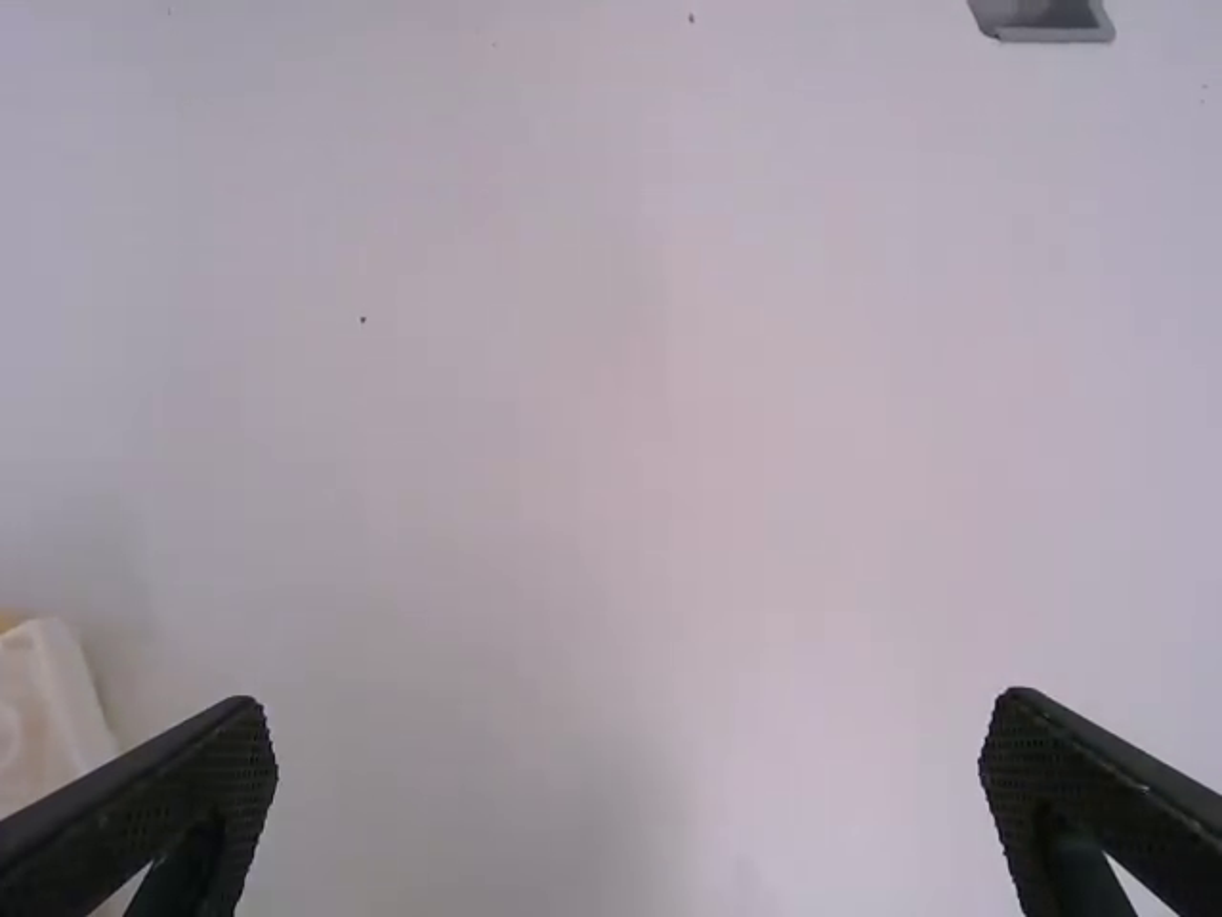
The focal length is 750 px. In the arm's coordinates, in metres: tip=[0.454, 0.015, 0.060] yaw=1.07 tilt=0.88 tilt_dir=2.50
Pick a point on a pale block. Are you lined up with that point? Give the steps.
Pale block: pixel (42, 705)
Spot straight below the gripper: (566, 762)
Error right in the picture ≈ -0.103 m
Error up in the picture ≈ 0.009 m
Picture right, in the arm's axes = (cos(yaw), sin(yaw)) = (cos(1.07), sin(1.07)) = (0.480, 0.877)
Picture up, in the arm's axes = (-sin(yaw), cos(yaw)) = (-0.877, 0.480)
Move = error right × picture right + error up × picture up = -0.103 × (0.480, 0.877) + 0.009 × (-0.877, 0.480) = (-0.057, -0.086) m
Goal = tip + move = (0.454, 0.015) + (-0.057, -0.086) = (0.397, -0.071) m
Distance to move = √((-0.057)² + (-0.086)²) = 0.103 m
Lined up (within 0.02 m)? 0.103 ≥ 0.02, so no
